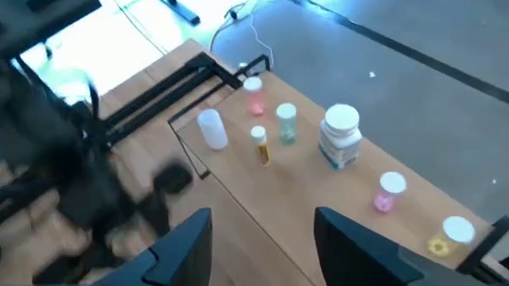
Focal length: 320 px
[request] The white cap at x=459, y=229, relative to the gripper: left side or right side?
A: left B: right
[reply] B
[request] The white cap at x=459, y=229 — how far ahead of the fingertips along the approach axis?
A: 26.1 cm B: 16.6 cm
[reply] B
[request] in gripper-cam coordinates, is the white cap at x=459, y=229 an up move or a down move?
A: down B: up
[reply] A
